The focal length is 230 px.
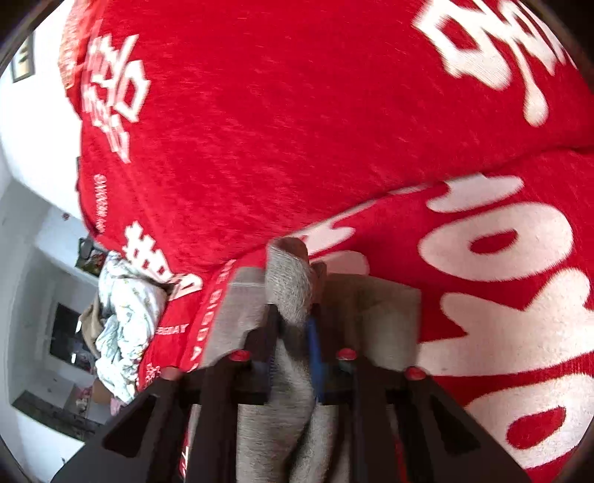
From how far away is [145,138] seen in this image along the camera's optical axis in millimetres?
236

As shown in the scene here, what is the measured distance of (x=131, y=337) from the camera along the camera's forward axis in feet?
2.153

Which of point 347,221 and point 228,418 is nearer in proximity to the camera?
point 228,418

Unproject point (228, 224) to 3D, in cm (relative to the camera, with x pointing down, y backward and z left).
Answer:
(-4.0, -30.4, 8.6)

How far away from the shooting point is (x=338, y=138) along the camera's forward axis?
0.536 feet

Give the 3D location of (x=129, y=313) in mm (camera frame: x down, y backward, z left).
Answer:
(218, -667, 598)

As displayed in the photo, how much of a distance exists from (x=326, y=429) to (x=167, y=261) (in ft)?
1.833

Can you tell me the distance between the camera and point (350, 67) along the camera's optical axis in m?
0.115

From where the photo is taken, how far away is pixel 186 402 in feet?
0.200

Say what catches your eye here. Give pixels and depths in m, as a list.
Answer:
- crumpled pale printed cloth (123, 316): 0.677 m

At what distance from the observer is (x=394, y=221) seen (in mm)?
210

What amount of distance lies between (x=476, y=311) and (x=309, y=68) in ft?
0.671

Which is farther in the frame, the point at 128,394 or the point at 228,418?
the point at 128,394

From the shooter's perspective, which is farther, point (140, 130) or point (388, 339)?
point (140, 130)

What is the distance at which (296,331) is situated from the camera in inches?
4.17

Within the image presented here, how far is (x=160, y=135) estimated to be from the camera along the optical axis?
0.223 metres

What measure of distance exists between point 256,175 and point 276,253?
5.20 inches

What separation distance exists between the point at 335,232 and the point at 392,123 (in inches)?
6.08
